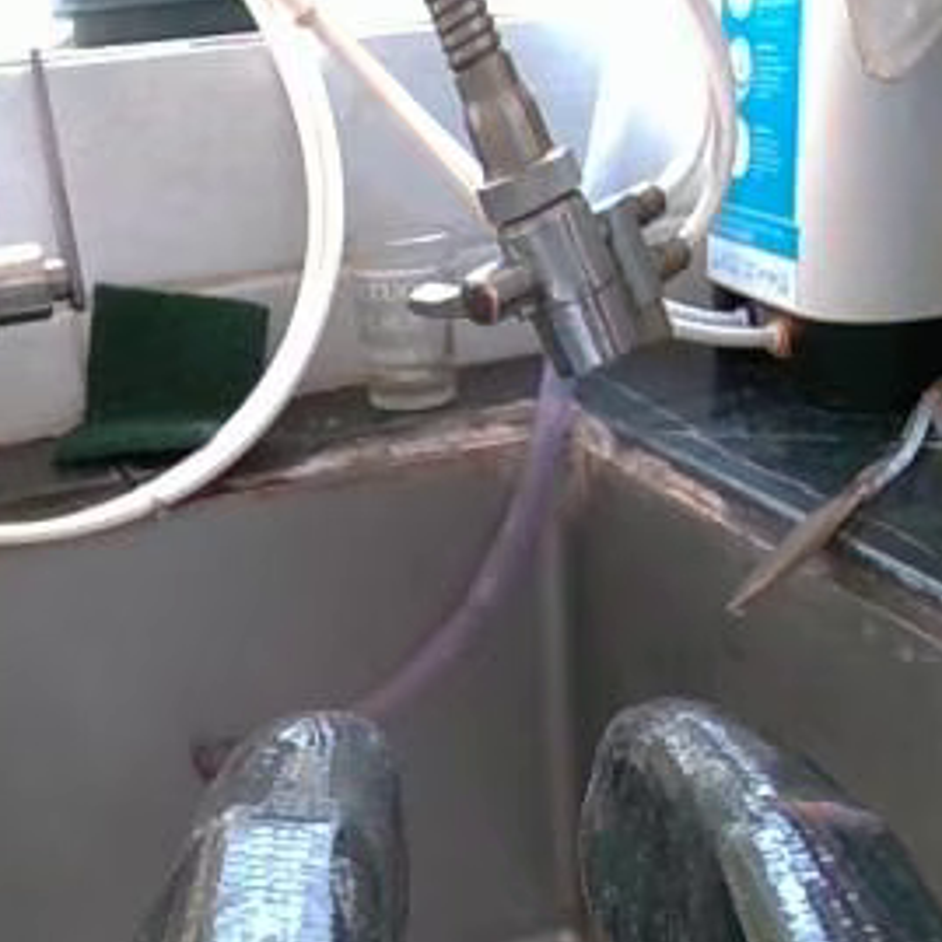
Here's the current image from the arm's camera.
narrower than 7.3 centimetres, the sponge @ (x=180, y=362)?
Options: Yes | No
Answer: Yes
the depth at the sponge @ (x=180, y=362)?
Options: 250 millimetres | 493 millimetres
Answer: 493 millimetres
